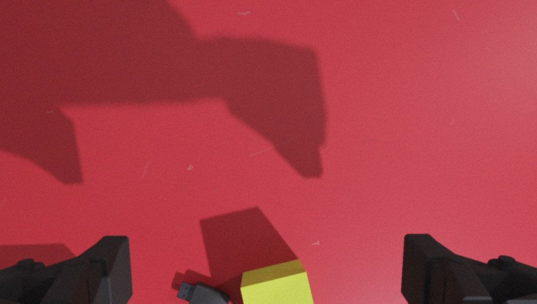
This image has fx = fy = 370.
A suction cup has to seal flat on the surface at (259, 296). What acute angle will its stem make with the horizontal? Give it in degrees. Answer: approx. 90°
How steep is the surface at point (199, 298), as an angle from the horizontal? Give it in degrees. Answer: approx. 0°
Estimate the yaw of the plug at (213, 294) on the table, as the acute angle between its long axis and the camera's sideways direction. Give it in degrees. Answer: approx. 20°
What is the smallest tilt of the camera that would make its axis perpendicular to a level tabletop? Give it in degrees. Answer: approx. 6°
